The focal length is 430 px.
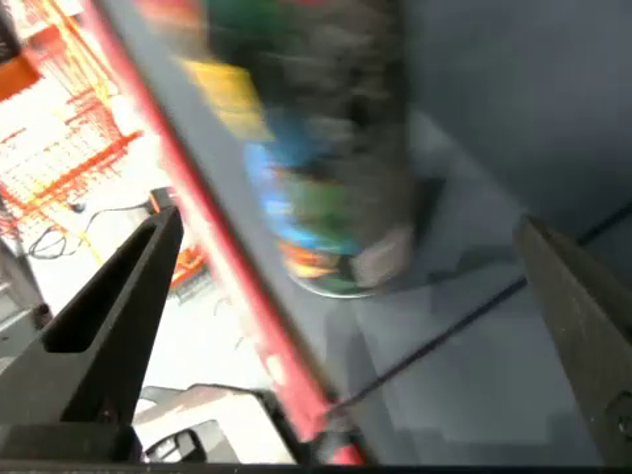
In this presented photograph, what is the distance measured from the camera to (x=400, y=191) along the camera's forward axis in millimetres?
171

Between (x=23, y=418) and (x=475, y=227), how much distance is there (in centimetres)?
20.9

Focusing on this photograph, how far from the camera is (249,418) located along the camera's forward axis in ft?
2.738

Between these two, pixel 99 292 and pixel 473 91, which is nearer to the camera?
pixel 99 292

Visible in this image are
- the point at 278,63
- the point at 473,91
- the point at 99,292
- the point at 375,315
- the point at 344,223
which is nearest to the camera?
the point at 99,292

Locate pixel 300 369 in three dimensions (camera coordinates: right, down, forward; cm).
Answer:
(-0.7, 6.5, 21.0)

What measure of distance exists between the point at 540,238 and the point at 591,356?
0.101 feet

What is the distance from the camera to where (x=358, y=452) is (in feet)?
0.622

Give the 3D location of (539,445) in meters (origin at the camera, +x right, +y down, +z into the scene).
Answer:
(0.092, 0.086, 0.176)

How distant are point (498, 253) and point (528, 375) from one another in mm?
60

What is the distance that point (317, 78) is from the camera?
116 millimetres

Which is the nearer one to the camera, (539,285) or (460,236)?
(539,285)

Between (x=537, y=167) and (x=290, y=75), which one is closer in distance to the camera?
(x=290, y=75)

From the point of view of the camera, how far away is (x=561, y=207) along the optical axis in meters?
0.222

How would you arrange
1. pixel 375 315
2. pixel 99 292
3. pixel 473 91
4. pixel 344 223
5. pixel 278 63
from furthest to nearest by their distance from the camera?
pixel 473 91
pixel 375 315
pixel 344 223
pixel 278 63
pixel 99 292

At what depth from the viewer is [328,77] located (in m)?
0.116

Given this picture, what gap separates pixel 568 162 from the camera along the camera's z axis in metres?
0.233

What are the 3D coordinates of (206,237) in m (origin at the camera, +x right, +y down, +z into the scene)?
(-0.065, 0.000, 0.257)

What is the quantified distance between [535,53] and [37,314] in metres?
0.435

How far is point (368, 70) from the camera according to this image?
118 millimetres

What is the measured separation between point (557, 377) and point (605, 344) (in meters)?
0.122

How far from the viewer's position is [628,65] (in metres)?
0.257

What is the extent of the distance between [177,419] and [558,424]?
0.847 m
